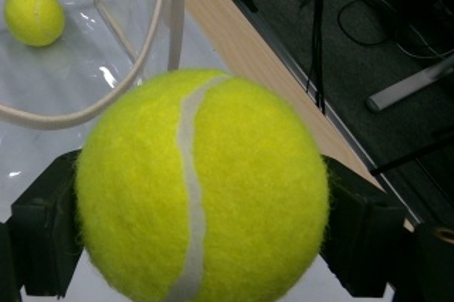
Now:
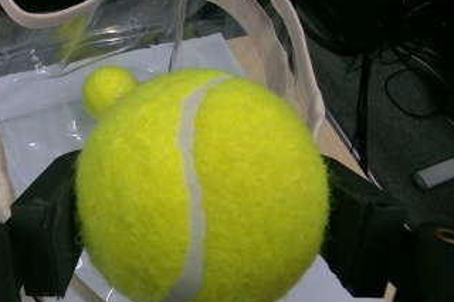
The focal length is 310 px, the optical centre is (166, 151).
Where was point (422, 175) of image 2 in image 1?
[374, 99]
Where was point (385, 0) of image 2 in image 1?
out of view
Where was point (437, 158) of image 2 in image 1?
[388, 82]
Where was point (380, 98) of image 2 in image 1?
[334, 31]
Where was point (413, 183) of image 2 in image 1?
[366, 108]
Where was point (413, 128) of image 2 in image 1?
[365, 56]
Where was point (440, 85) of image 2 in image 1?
[389, 13]
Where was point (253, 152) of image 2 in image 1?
moved
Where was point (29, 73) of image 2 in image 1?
out of view
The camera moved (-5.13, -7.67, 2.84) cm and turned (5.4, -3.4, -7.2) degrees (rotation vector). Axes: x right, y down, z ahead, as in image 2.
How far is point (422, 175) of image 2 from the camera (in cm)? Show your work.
Same point in image 1: (374, 99)
Lens distortion: small
Without the rotation = (374, 99) rotated by (-5.4, 3.4, 7.2) degrees = (403, 155)
Parallax in y = 155 − 175 = -20 px
Pixels from centre = 155 − 151 = 4 px
Depth = (focal length × move down − pixels from centre × move ahead) / parallax = (310 × (-7.67) − 4 × 2.84) / (-20) = (-2377.7 − 11.36) / (-20) = -2389.06 / (-20) = 119.5 cm
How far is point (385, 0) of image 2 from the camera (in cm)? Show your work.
Same point in image 1: out of view, so can't triangulate
Depth by eye ≈ 127.9 cm
